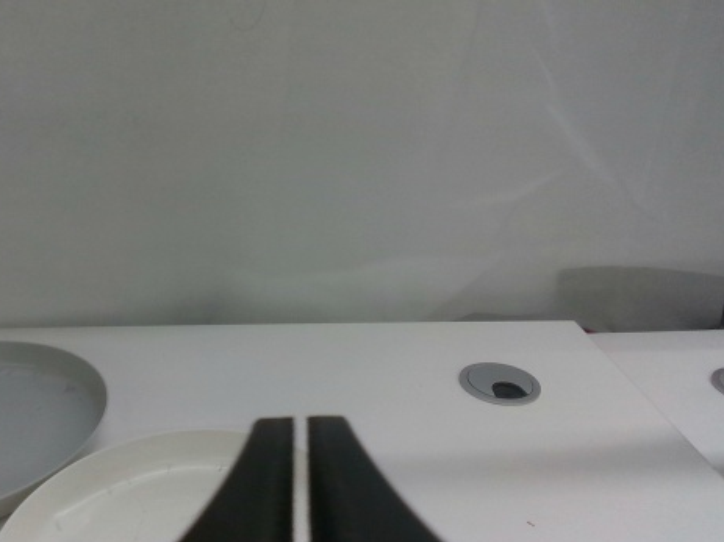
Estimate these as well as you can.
[request] If the cream white bowl @ [129, 500] swapped spots with whatever lies at the centre of the frame, would the cream white bowl @ [129, 500] head right or left?
[reply] right
[request] Is the cream white bowl @ [129, 500] farther from the left or right edge of the photo?
[reply] right
